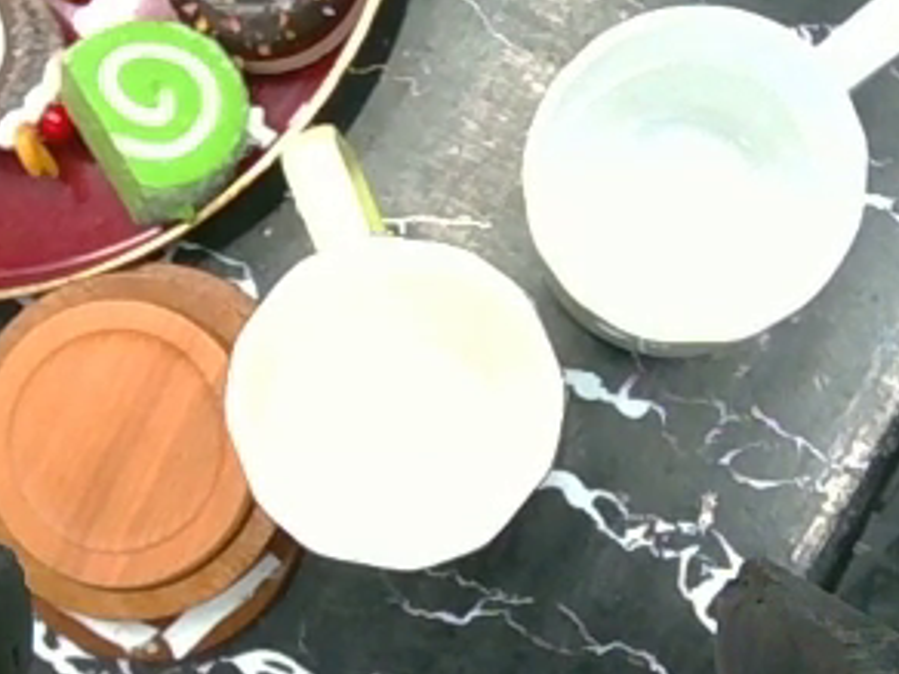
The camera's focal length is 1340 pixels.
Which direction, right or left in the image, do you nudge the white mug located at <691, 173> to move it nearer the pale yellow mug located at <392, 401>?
left

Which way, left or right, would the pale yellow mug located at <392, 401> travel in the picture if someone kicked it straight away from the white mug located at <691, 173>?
left

